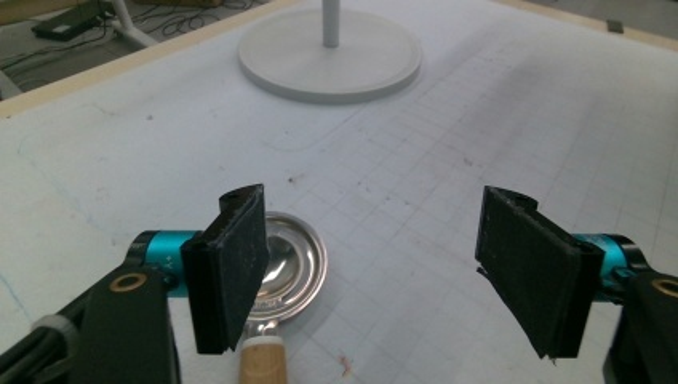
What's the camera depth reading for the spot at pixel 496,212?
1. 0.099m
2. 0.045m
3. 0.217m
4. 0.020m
1.
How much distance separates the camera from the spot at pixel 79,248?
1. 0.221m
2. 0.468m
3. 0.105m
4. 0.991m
1.
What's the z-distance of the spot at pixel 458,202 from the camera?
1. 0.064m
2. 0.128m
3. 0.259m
3.
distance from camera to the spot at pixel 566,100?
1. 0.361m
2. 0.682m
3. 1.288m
1.
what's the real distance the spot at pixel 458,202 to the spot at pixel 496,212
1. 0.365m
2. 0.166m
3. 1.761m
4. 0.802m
2.
